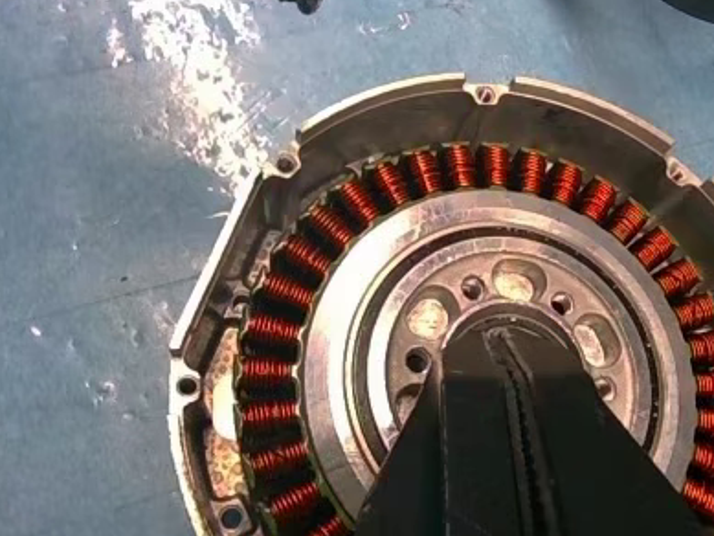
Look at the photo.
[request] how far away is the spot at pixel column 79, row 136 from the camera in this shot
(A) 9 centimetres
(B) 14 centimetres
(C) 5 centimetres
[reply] B
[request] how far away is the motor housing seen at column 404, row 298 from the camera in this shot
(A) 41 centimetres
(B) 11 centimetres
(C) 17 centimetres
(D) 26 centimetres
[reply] B
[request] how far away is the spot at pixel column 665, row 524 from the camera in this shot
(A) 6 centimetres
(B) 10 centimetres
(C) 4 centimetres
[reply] A
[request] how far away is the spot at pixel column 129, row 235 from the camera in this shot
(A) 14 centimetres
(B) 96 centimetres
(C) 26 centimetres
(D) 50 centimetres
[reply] A
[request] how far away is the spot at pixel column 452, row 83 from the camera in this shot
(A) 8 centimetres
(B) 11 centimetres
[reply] B
